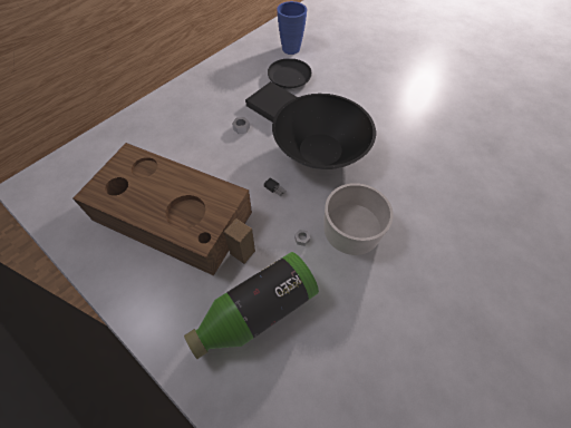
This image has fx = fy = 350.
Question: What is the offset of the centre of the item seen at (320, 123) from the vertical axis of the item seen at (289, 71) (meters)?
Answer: 0.197 metres

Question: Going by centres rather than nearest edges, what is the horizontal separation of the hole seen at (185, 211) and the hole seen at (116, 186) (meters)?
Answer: 0.106 metres

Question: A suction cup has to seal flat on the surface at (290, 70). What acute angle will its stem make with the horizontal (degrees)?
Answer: 88°

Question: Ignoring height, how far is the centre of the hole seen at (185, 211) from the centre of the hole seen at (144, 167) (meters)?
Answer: 0.099 metres

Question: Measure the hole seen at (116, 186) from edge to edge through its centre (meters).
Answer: 0.031 metres

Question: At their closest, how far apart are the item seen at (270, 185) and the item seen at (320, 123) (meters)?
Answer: 0.042 metres

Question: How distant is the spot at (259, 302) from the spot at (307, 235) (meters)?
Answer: 0.135 metres

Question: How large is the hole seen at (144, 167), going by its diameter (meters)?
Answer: 0.036 metres

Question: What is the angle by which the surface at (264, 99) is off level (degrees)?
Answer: 0°

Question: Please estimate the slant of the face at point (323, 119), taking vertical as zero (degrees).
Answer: 43°

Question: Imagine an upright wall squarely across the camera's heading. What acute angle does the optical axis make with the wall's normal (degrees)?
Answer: 58°

